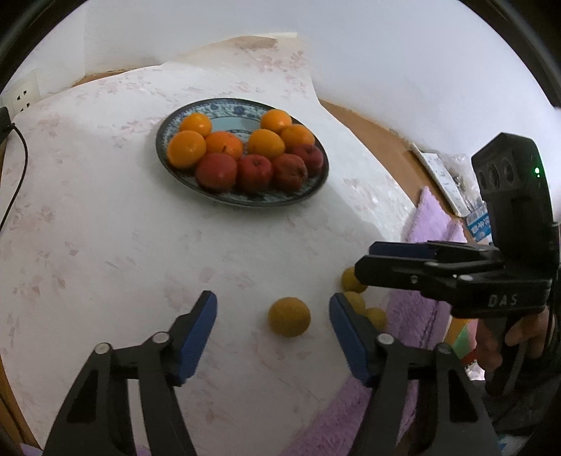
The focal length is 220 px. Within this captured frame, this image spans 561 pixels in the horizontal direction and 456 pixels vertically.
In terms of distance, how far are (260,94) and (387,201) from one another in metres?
0.264

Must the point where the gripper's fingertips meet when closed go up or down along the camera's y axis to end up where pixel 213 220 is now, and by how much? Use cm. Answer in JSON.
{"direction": "up", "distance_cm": 4.9}

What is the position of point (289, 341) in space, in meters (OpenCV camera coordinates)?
(0.013, 0.070, 0.137)

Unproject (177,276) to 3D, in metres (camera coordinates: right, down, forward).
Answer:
(-0.063, 0.025, 0.134)

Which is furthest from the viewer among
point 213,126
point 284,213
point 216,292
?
point 213,126

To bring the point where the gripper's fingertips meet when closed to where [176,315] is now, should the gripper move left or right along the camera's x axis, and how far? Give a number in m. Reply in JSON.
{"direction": "left", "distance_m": 0.060}

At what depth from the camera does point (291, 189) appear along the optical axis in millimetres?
179

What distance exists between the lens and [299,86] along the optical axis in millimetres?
339

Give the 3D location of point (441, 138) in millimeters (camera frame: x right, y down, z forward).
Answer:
(482, -287, 417)

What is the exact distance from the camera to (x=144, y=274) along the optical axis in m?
0.126

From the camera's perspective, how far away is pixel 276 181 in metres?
0.176

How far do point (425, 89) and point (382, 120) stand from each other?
0.148 meters

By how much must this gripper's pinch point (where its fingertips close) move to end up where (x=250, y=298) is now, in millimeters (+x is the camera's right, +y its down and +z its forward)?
(-14, 6, 13)

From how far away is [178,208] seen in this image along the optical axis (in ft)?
0.519

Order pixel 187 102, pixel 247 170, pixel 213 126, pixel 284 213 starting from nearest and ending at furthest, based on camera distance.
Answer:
pixel 247 170 < pixel 284 213 < pixel 213 126 < pixel 187 102

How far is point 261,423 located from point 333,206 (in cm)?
20.3

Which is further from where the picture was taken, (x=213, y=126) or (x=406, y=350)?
(x=213, y=126)

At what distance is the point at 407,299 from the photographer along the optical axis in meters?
0.177

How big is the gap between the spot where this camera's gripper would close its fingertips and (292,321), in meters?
0.021

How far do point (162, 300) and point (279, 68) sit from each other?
1.367 ft

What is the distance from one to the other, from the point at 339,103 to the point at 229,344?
47.8 centimetres

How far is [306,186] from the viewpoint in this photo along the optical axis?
194 mm

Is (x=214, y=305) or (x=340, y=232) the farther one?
(x=340, y=232)

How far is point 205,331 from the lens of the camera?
0.304 feet

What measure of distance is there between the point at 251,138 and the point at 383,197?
0.619 feet

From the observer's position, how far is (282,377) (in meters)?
0.122

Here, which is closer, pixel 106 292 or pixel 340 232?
pixel 106 292
